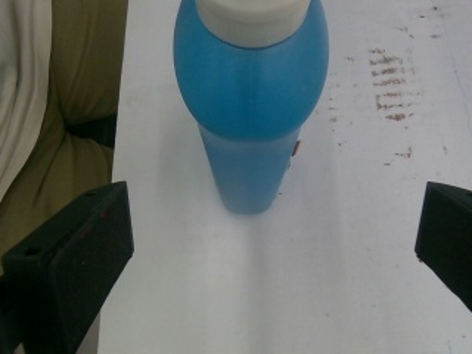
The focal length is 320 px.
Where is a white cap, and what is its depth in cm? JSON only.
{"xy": [251, 24], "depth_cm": 8.0}
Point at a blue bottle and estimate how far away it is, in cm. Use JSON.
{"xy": [251, 43], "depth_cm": 8.7}
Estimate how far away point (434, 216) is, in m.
0.090
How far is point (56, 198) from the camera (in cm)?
34.3
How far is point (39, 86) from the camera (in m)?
0.366
